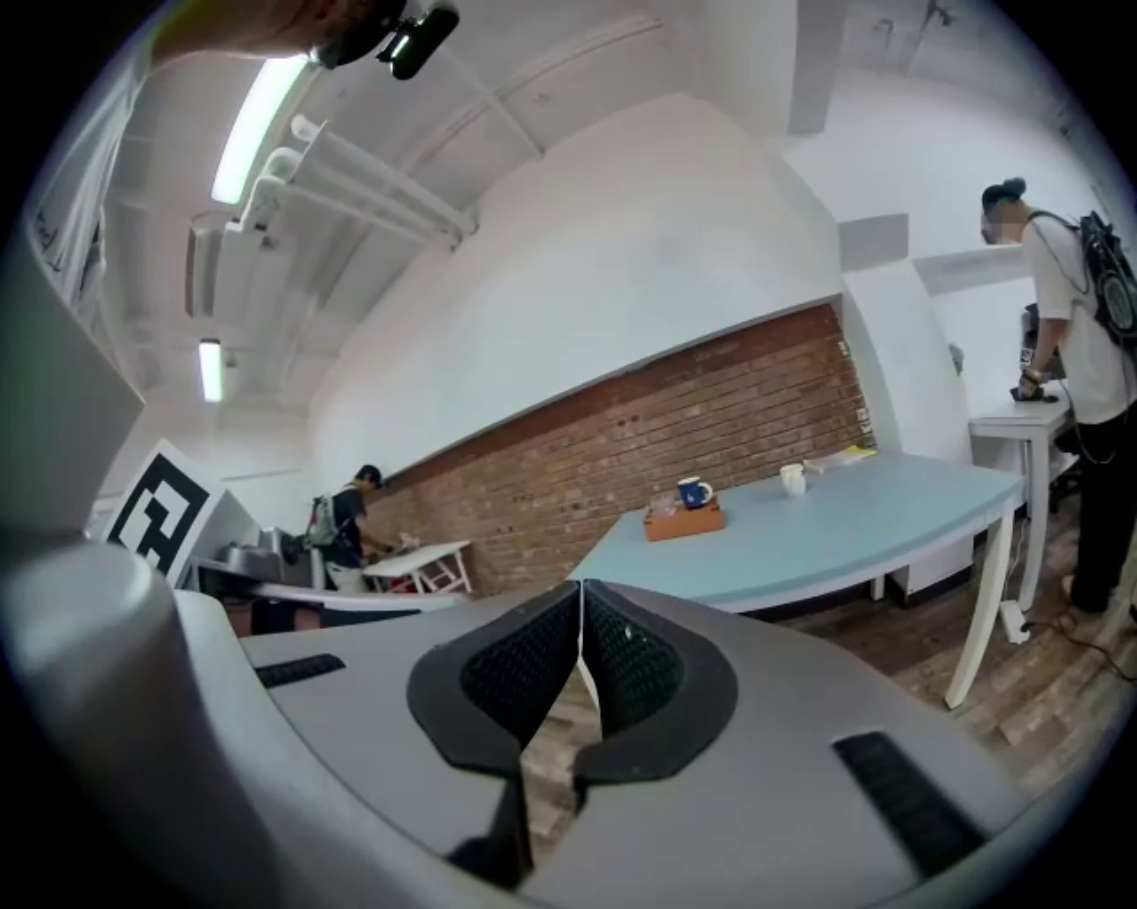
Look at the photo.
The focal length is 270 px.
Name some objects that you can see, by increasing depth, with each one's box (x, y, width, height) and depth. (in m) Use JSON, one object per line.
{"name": "white mug", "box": [780, 463, 27, 34], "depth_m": 0.705}
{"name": "orange box", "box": [643, 499, 84, 42], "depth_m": 0.728}
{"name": "dark blue mug", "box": [679, 478, 35, 32], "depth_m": 0.761}
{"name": "white table", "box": [364, 541, 109, 52], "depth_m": 1.610}

